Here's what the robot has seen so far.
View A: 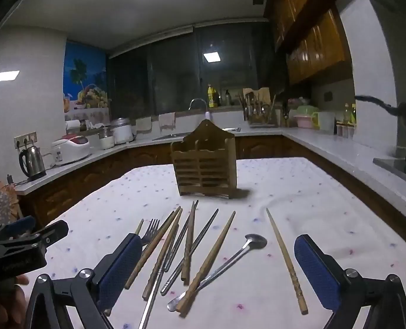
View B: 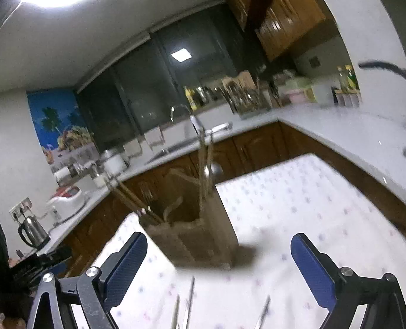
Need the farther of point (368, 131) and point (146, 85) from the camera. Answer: Point (146, 85)
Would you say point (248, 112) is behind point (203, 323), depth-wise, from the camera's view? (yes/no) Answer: Yes
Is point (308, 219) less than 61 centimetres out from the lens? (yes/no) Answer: Yes
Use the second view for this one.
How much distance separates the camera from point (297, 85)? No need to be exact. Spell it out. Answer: One hundred thirty-four centimetres
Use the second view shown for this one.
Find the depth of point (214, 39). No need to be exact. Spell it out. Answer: One hundred sixty-seven centimetres
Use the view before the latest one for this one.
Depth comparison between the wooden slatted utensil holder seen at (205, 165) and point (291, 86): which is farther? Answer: Point (291, 86)
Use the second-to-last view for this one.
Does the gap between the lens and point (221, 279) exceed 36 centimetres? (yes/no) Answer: No
